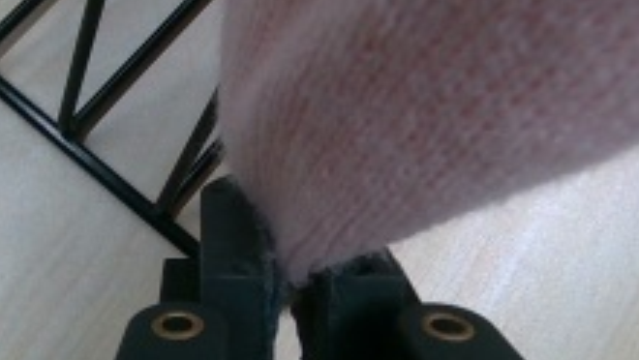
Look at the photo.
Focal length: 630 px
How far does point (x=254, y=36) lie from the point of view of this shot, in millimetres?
79 mm
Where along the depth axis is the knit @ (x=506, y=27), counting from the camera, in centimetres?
6.1 cm
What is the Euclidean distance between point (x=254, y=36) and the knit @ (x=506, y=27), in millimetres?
31 mm
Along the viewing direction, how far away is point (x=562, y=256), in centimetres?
17.7 cm
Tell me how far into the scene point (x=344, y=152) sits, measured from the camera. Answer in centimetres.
7.6 cm
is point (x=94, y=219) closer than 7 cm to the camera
No
